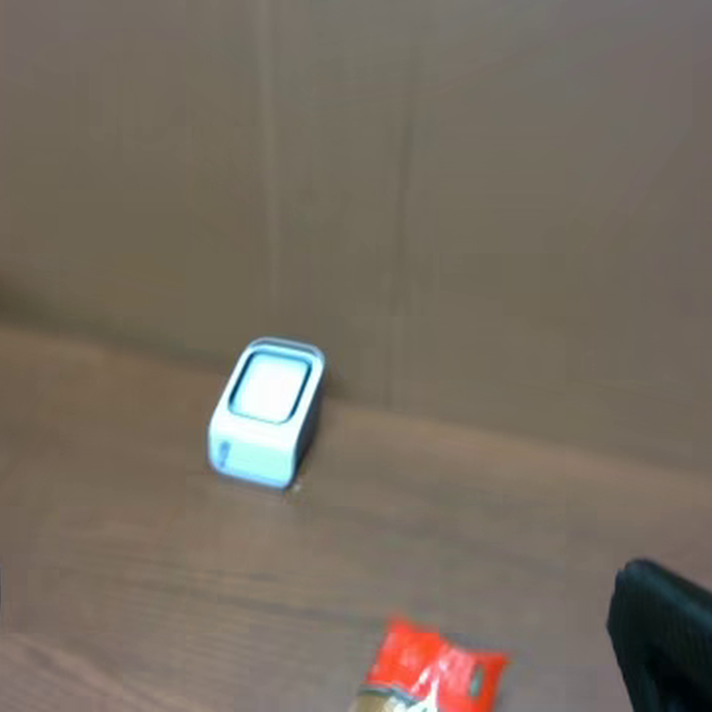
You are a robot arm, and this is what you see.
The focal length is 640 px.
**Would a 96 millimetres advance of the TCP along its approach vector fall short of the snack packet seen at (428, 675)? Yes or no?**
yes

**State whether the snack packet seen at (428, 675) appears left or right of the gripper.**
right

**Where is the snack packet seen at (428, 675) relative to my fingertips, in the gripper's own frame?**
right: 77 millimetres, down: 287 millimetres and forward: 216 millimetres

